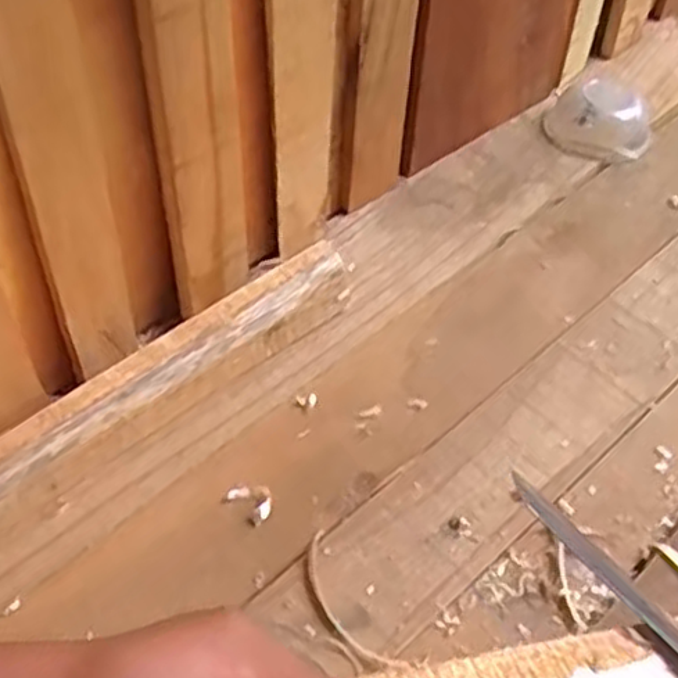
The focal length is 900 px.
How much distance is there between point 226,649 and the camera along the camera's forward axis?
11.23 inches

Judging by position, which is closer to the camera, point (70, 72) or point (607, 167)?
point (70, 72)

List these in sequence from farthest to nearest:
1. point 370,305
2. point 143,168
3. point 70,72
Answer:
1. point 370,305
2. point 143,168
3. point 70,72

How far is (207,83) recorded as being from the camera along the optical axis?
1.809 ft

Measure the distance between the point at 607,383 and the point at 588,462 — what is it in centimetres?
7.3

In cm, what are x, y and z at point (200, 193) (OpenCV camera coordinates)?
(-9.4, -9.9, 60.5)

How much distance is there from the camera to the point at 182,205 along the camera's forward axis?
23.67 inches

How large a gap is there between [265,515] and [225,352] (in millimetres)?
118

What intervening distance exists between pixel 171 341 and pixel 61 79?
20.6 centimetres

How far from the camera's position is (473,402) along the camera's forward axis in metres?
0.661

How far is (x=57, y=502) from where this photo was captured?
592mm

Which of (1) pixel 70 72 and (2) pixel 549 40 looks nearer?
(1) pixel 70 72

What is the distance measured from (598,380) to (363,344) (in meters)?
0.177

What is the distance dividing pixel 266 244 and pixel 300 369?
0.113 metres

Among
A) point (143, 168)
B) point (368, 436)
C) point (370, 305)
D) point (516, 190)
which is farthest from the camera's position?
point (516, 190)

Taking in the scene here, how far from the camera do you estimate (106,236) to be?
0.579 meters

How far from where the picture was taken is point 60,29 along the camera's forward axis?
1.496ft

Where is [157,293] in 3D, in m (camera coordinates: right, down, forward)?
(-0.132, -0.033, 0.649)

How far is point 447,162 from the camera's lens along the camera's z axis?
0.830m

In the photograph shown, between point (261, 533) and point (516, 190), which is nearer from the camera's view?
point (261, 533)

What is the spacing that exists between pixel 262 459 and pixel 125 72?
0.889 ft

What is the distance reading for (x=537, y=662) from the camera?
1.064ft

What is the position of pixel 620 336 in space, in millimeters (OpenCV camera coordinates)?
(219, -2, 706)
